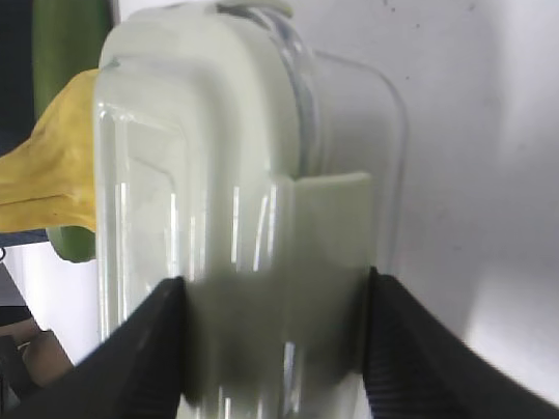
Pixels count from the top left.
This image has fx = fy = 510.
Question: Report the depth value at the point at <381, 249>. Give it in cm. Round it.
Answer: roughly 15 cm

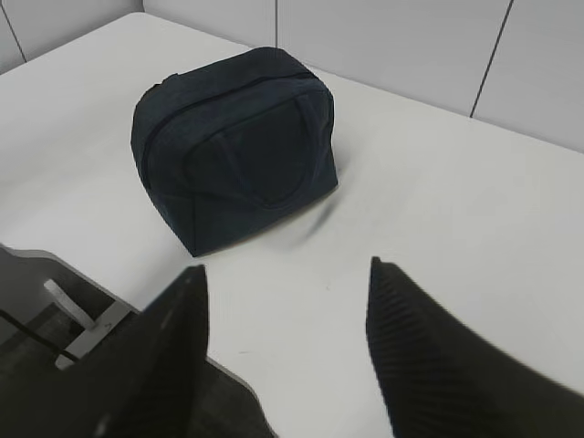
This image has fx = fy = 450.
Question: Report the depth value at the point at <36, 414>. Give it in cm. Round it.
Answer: roughly 6 cm

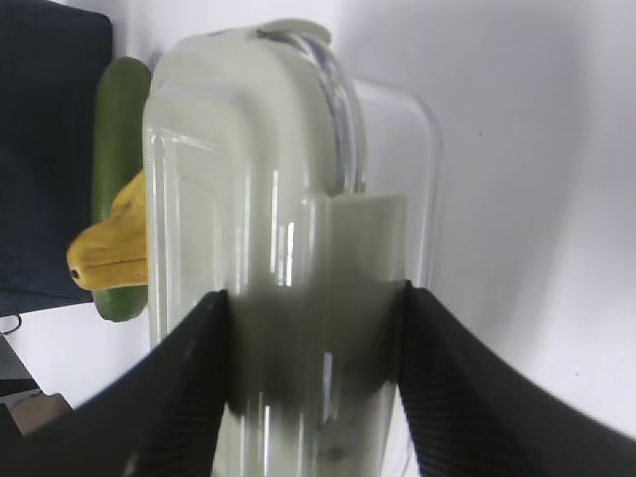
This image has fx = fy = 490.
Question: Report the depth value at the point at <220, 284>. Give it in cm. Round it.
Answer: roughly 11 cm

